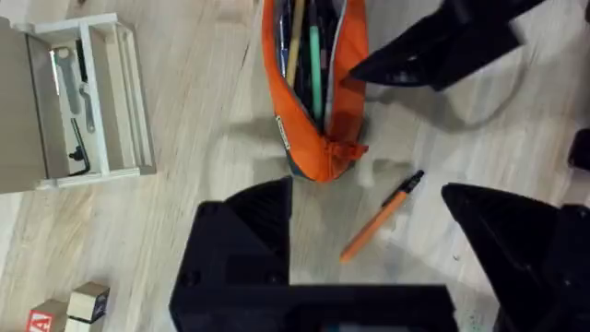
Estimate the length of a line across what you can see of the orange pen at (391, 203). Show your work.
True size ≈ 14.9 cm
Edge pixels: (340, 261), (422, 170)
Apparent size = √((422 − 340)² + (261 − 170)²) = 122 px
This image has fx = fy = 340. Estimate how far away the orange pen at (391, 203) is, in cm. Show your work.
Depth = focal length × true size / apparent size = 340 × 14.9 / 122 = 41.5 cm
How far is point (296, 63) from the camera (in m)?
0.37
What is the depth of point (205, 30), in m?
0.41
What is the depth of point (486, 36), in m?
0.21
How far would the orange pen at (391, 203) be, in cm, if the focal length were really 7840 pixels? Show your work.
Depth = focal length × true size / apparent size = 7840 × 14.9 / 122 = 957.5 cm
